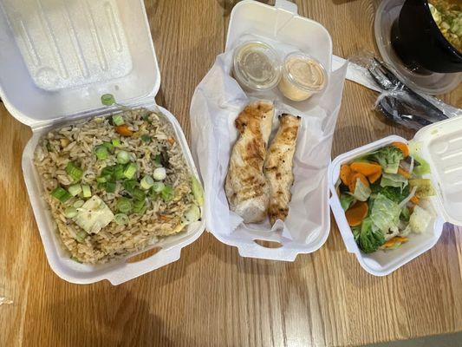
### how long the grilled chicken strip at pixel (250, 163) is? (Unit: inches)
5.9 inches

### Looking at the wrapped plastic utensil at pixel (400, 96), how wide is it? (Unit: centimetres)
5.1 centimetres

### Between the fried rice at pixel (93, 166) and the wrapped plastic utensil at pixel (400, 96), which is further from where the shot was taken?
the wrapped plastic utensil

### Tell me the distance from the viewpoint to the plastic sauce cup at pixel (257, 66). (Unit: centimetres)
64.3 centimetres

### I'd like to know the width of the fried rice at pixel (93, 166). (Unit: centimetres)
18.8 centimetres

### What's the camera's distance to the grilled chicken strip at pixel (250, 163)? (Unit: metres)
0.610 metres

